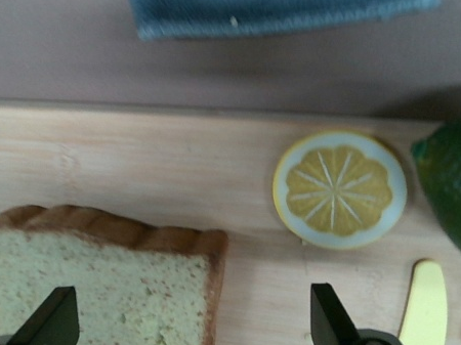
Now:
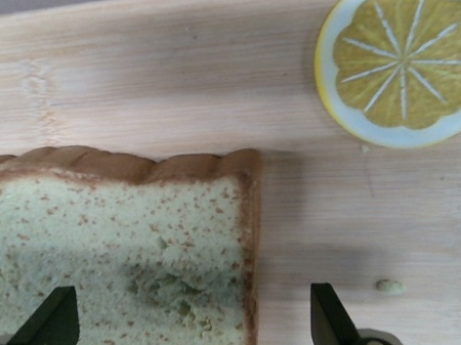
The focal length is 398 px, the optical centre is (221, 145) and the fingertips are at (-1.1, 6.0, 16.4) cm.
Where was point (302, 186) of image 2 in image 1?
[256, 260]
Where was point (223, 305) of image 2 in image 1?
[188, 340]
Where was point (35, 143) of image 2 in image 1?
[58, 201]
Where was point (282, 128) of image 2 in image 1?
[246, 219]
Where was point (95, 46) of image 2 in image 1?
[115, 143]
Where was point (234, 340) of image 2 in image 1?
out of view
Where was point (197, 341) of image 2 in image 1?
out of view
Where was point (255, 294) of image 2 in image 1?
[213, 332]
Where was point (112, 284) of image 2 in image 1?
[106, 314]
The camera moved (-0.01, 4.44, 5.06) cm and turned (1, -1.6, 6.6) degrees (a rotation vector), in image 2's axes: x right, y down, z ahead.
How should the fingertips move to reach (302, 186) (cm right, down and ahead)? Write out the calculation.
Match in image 1: (256, 260)
Lens distortion: small
Without the rotation = (256, 260) rotated by (-1, 1.6, -6.6) degrees = (281, 262)
Disparity in y = 262 - 186 = 76 px
Pixels from centre = 262 - 145 = 117 px
Depth = (focal length · move down - pixels from centre · move ahead) / disparity = (398 · 4.44 - 117 · 5.06) / 76 = (1767.12 - 592.02) / 76 = 1175.1 / 76 = 15.5 cm
Right of the camera = (x - centre x) · depth / focal length = (302 - 221) · 15.5 / 398 = 3.2 cm
Down from the camera = (y - centre y) · depth / focal length = (186 - 145) · 15.5 / 398 = 1.6 cm
Offset = (right, down, depth) - fingertips = (3.2, 1.6, 15.5) - (-1.1, 6.0, 16.4) = (4.3, -4.4, -0.9) cm
Is that point where the fingertips would close? no
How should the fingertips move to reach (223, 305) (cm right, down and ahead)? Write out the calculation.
Match in image 1: (188, 340)
Lens distortion: small
Without the rotation = (188, 340) rotated by (-1, 1.6, -6.6) degrees = (222, 350)
Disparity in y = 350 - 305 = 45 px
Pixels from centre = 350 - 145 = 205 px
Depth = (focal length · move down - pixels from centre · move ahead) / disparity = (398 · 4.44 - 205 · 5.06) / 45 = (1767.12 - 1037.3) / 45 = 729.82 / 45 = 16.2 cm
Right of the camera = (x - centre x) · depth / focal length = (223 - 221) · 16.2 / 398 = 0.1 cm
Down from the camera = (y - centre y) · depth / focal length = (305 - 145) · 16.2 / 398 = 6.5 cm
Offset = (right, down, depth) - fingertips = (0.1, 6.5, 16.2) - (-1.1, 6.0, 16.4) = (1.2, 0.5, -0.2) cm
Is that point where the fingertips would close? yes
